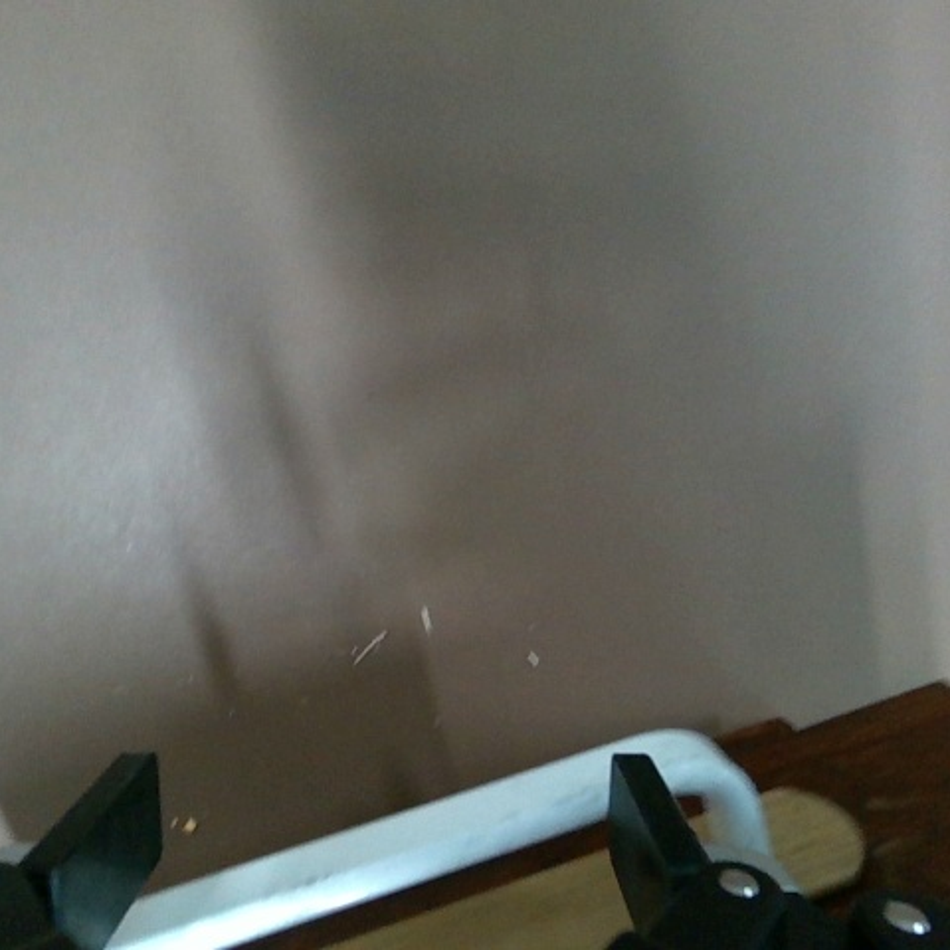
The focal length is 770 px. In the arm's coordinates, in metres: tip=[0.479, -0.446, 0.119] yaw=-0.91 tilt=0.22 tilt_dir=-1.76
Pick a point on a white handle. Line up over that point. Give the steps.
White handle: at (448, 842)
Spot straight below the gripper: (356, 566)
Gap right in the picture ≈ 0.013 m
Gap up in the picture ≈ -0.011 m
Picture right, in the arm's axes = (cos(yaw), sin(yaw)) = (cos(-0.91), sin(-0.91)) = (0.614, -0.790)
Picture up, in the arm's axes = (-sin(yaw), cos(yaw)) = (0.790, 0.614)
Move = gap right × picture right + gap up × picture up = 0.013 × (0.614, -0.790) + (-0.011) × (0.790, 0.614) = (-0.001, -0.017) m
Target = tip + move = (0.479, -0.446) + (-0.001, -0.017) = (0.478, -0.463) m
Length of the move = √((-0.001)² + (-0.017)²) = 0.017 m
Already lined up (within 0.02 m)? 0.017 < 0.02, so yes
